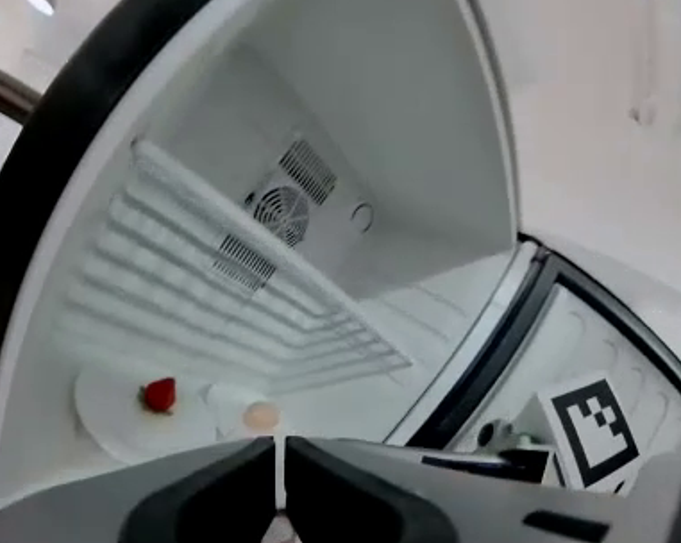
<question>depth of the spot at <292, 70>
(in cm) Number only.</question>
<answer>25.7</answer>
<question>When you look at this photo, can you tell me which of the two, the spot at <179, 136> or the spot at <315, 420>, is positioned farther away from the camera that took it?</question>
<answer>spot at <315, 420></answer>
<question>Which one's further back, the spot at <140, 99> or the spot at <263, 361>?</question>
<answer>spot at <263, 361></answer>
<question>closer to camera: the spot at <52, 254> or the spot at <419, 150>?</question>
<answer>spot at <52, 254></answer>
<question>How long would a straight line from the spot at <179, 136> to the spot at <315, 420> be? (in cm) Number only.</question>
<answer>39.7</answer>
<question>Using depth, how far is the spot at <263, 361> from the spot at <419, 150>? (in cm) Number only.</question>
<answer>35.8</answer>
